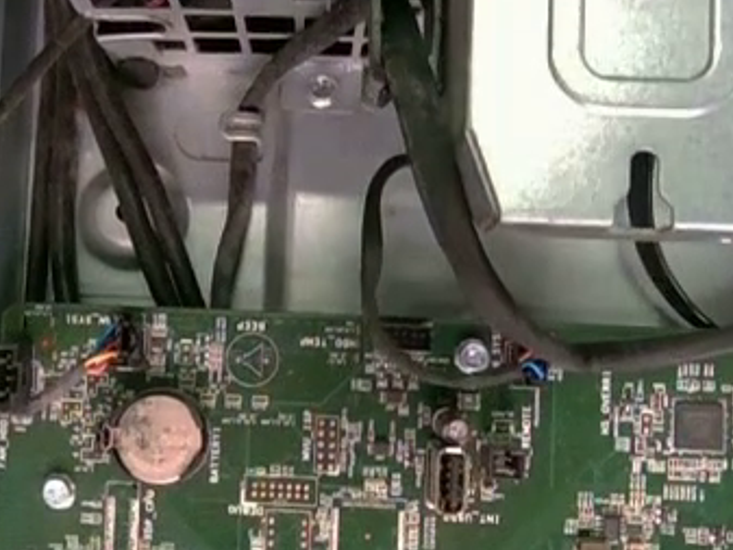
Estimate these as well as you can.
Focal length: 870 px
(1) How far is the grey metal drive cage near (640, 9) from where the picture was taken? Answer in centimeters.
Solution: 12.5
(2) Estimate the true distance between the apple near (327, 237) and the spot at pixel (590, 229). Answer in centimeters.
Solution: not found
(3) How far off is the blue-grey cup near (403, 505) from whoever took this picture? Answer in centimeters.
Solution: no blue-grey cup in this image
(4) How far off is the spot at pixel (653, 259) from whoever took this picture? Answer in centimeters.
Solution: 20.8
(5) Locate the green motherboard with one point.
Solution: (292, 520)
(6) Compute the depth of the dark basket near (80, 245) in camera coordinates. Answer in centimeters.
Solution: not in the image
